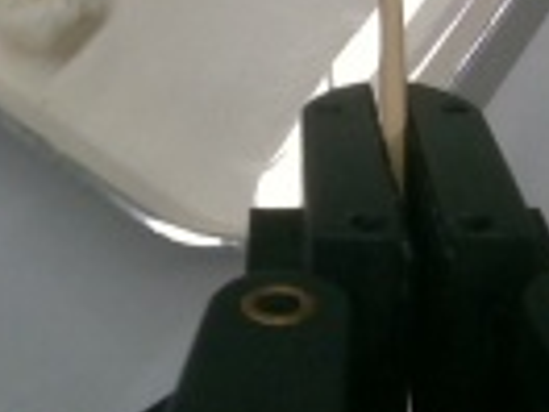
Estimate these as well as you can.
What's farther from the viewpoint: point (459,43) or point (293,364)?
point (459,43)

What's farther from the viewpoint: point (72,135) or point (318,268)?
point (72,135)

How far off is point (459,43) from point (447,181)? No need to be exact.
98 mm

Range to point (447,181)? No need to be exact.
84 mm

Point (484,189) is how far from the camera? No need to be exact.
82 mm

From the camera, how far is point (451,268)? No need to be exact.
76 mm

